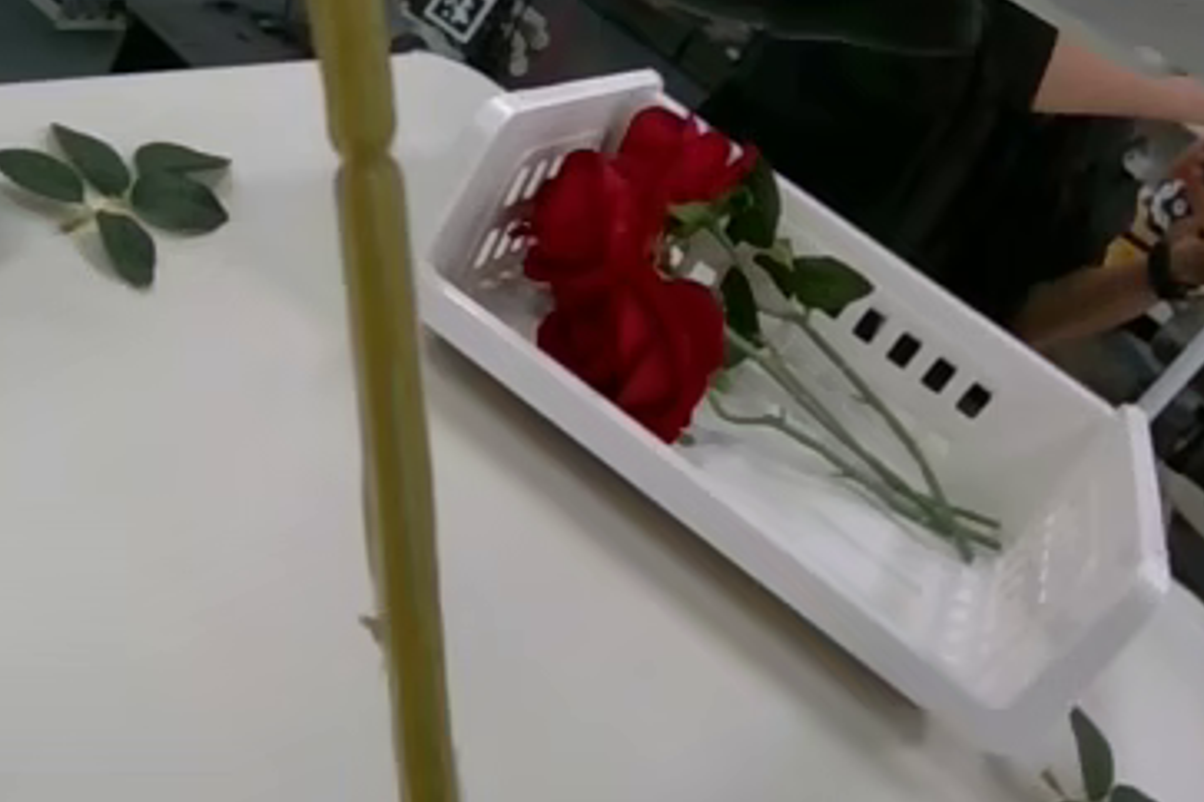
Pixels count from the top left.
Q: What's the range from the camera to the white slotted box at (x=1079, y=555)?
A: 62.2 cm or so.
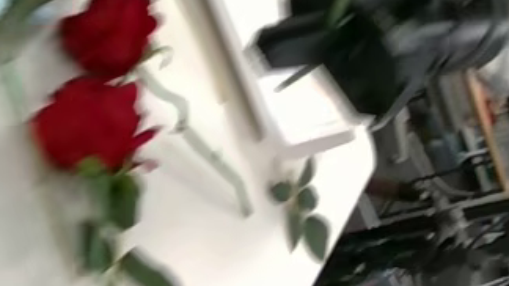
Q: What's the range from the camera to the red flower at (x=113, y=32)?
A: 48.5 cm or so.
